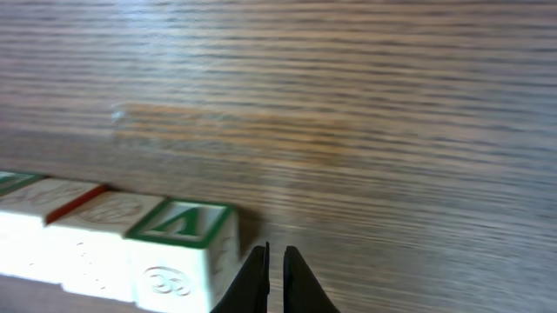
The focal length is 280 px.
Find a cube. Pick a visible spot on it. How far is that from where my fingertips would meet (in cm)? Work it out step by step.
Where the fingertips would meet: pixel (275, 259), depth ≈ 9.5 cm
Cube: pixel (183, 239), depth ≈ 9.2 cm
Ahead = object depth - fingertip depth = 9.2 - 9.5 = -0.3 cm
Right of the fingertips ≈ -3.0 cm
Down from the fingertips ≈ -0.7 cm
Distance = sqrt(ahead^2 + right^2 + down^2) = sqrt((-0.3)^2 + (-3.0)^2 + (-0.7)^2) = 3.1 cm
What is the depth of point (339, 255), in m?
0.111
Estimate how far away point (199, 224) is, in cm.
10.1
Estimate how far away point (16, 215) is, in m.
0.096
